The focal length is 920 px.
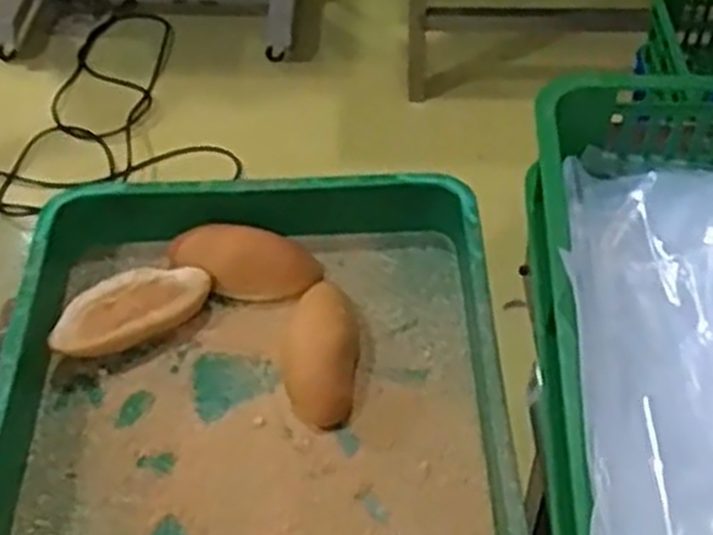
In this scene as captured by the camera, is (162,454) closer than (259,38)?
Yes

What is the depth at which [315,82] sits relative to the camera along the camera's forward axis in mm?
2377

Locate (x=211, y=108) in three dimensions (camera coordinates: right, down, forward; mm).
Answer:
(-363, -401, 2325)

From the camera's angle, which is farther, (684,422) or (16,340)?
(16,340)

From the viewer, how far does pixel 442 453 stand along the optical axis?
0.790 m

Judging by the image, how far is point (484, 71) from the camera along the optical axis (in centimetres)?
230.7

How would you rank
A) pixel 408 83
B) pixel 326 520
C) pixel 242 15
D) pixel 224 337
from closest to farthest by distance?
pixel 326 520 → pixel 224 337 → pixel 408 83 → pixel 242 15

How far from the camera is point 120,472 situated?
31.21 inches

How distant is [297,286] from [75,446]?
0.818ft

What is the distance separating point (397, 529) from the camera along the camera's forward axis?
0.751 meters

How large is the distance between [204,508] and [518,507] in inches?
10.34

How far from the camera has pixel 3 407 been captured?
763 mm

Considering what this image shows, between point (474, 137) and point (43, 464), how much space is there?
1605 millimetres

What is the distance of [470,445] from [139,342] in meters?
0.319

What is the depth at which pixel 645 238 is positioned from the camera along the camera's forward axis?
691 millimetres

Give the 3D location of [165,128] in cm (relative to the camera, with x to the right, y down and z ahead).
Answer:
(-46.7, -34.0, 227.2)

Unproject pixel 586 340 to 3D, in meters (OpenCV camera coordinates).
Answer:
(0.154, 0.049, 0.609)

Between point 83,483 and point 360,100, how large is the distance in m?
1.657

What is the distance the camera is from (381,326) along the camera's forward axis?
2.881 feet

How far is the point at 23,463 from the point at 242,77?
1731mm

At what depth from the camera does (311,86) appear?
237.3 centimetres

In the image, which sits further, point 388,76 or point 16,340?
point 388,76

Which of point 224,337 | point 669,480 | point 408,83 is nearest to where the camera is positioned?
point 669,480
